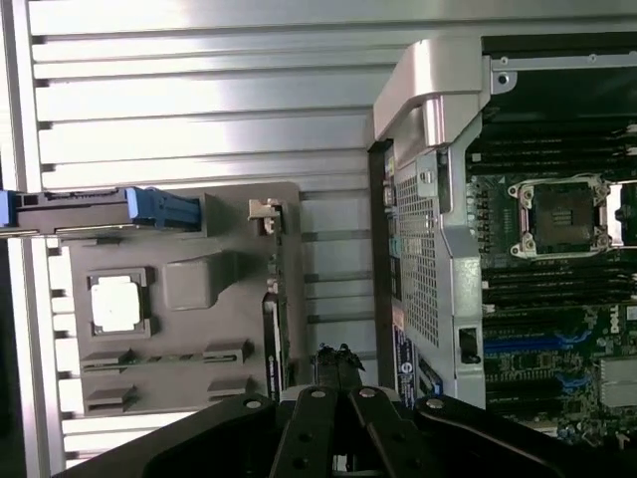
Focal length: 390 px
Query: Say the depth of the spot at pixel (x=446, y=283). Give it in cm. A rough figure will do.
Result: Close to 22 cm.
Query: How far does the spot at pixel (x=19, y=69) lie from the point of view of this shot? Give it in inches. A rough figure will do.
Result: Somewhere near 15 in.
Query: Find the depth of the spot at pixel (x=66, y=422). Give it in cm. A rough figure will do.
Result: That's 38 cm.
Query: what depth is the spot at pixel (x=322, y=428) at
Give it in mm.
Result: It's about 88 mm away.
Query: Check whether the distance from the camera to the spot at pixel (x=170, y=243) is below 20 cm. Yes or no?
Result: No.
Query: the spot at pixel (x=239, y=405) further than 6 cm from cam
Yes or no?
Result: Yes.
